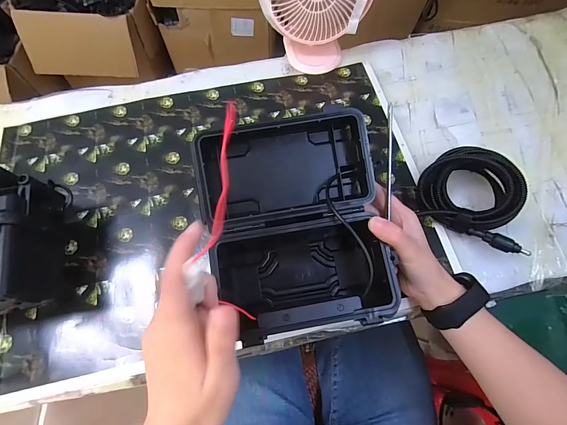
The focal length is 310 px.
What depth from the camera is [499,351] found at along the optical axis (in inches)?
12.42

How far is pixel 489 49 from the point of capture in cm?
52.6

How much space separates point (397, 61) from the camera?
52.1 centimetres

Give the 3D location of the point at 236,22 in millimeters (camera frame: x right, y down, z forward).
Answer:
(-169, -689, 1133)

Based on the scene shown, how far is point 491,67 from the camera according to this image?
20.10 inches

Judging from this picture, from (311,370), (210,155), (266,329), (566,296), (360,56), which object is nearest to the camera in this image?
(266,329)

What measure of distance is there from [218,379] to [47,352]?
0.285 m

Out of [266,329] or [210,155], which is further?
[210,155]

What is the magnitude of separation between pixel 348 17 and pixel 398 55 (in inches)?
4.43

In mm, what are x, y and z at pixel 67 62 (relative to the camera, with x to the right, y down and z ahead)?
(-771, -535, 1117)

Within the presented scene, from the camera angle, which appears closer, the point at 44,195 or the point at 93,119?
the point at 44,195

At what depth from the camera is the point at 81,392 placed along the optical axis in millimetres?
350

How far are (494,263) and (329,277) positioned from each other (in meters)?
0.208

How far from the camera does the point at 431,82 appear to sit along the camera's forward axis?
50.3cm

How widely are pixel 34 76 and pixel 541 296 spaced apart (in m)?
1.577

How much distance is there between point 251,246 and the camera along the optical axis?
0.379 metres

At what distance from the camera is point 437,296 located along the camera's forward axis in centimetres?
33.4

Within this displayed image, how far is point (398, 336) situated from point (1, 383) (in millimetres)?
546

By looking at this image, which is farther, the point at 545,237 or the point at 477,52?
the point at 477,52

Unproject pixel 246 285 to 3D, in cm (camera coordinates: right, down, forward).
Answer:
(-4.4, 8.6, 36.9)

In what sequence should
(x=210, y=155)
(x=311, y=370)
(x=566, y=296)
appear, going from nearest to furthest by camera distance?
(x=210, y=155)
(x=566, y=296)
(x=311, y=370)

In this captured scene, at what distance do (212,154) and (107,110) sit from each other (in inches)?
10.62

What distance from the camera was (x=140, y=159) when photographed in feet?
1.490
